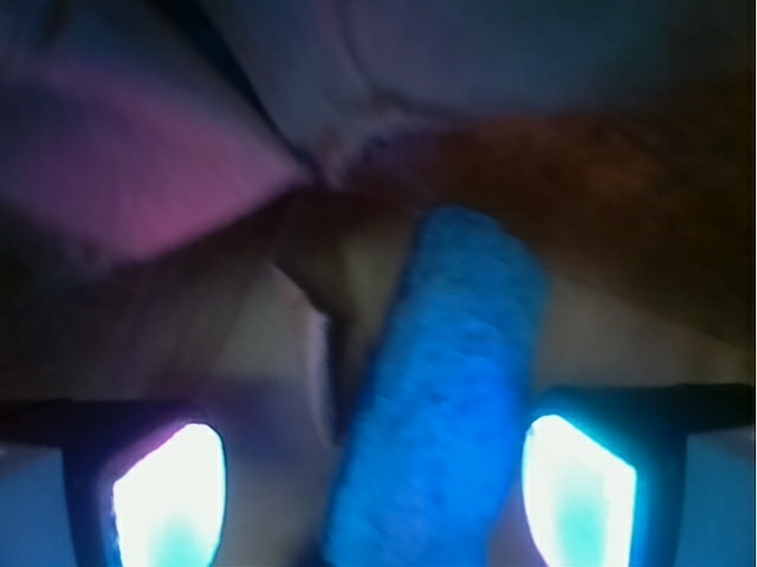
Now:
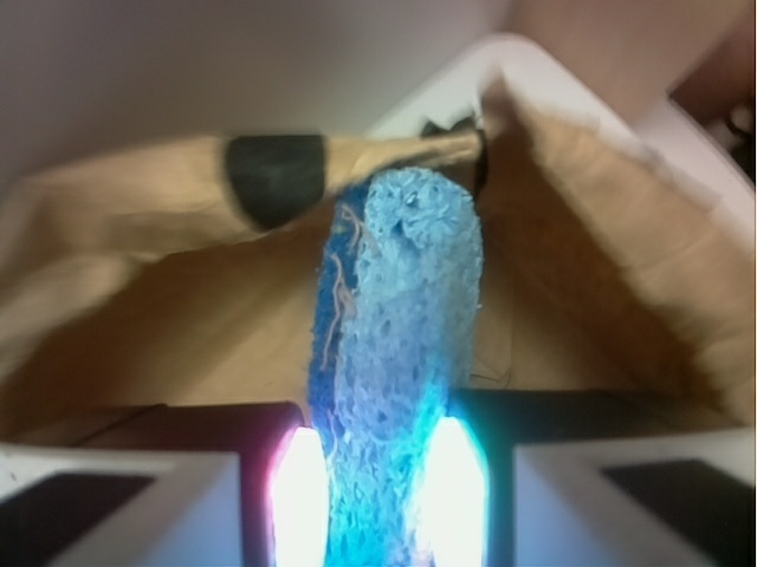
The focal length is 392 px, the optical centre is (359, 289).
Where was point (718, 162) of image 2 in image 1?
out of view
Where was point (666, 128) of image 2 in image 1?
out of view
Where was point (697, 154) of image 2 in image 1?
out of view
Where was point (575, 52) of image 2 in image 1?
out of view
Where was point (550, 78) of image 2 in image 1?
out of view
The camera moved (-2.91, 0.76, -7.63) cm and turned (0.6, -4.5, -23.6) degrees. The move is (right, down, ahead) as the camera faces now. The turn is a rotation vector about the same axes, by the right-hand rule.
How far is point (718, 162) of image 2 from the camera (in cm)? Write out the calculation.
Same point in image 1: out of view, so can't triangulate
Depth by eye ≈ 17.8 cm
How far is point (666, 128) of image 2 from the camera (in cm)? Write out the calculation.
Same point in image 1: out of view, so can't triangulate
Depth by eye ≈ 18.0 cm
